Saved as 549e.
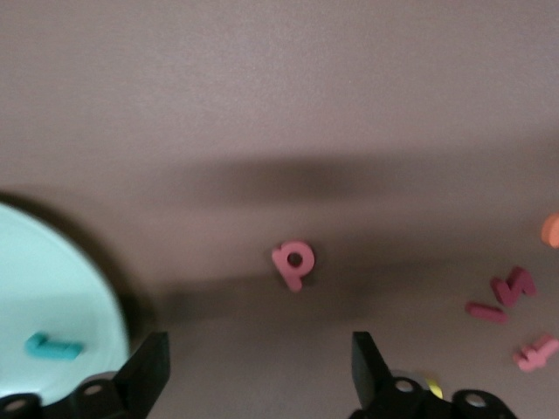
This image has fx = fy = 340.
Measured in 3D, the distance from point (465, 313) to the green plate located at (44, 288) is 297 mm.
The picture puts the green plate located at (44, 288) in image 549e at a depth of 224 mm.
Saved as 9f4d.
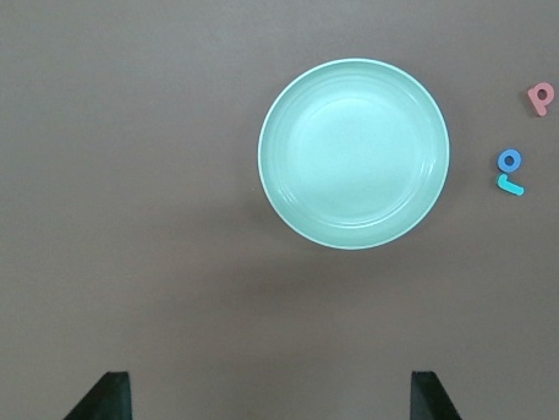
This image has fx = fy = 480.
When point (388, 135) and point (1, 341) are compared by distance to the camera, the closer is point (388, 135).
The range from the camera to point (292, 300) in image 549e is 240 mm.
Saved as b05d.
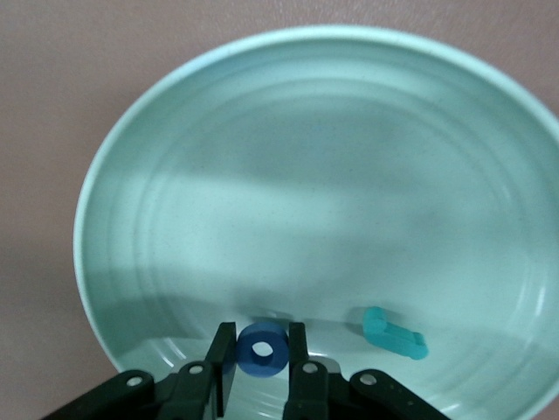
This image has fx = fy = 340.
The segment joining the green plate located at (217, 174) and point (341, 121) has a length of 52 mm.
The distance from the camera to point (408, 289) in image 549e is 242 mm.
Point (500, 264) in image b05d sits 136 mm from the camera.
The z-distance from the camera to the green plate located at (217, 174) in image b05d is 136 mm.
